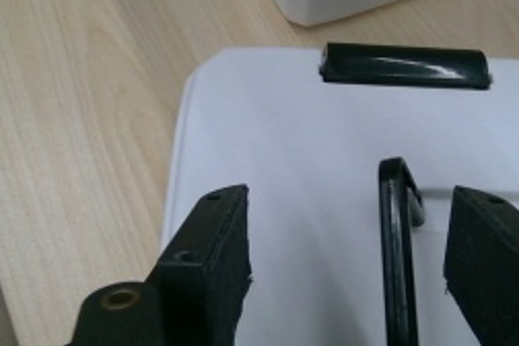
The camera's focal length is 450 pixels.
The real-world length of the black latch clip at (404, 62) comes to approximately 6.9 cm.
